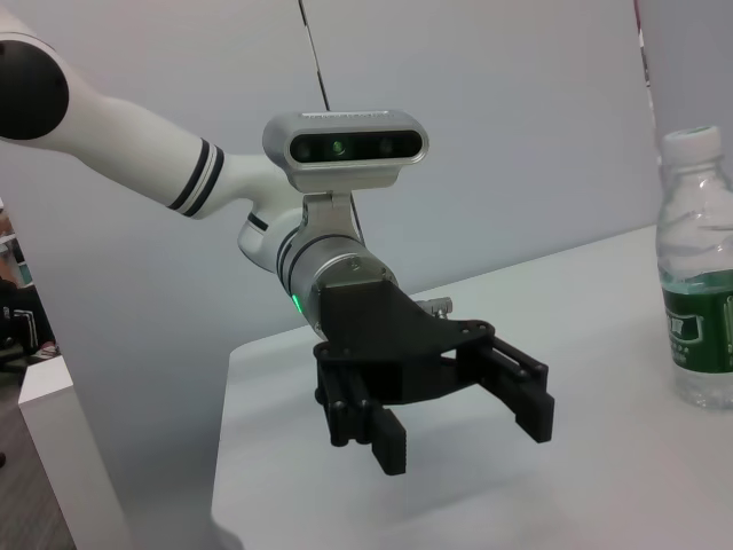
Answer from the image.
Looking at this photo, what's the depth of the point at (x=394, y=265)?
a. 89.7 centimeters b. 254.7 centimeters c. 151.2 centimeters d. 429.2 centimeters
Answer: a. 89.7 centimeters
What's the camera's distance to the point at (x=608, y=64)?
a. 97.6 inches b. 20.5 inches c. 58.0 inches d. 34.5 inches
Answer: d. 34.5 inches
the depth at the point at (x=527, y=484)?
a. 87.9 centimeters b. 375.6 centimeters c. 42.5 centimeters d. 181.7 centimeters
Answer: c. 42.5 centimeters
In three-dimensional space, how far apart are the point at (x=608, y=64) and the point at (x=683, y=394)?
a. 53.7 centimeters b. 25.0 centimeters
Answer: a. 53.7 centimeters
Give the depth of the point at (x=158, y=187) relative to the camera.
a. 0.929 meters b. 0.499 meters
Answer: b. 0.499 meters
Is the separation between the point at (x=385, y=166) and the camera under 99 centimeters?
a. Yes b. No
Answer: a. Yes
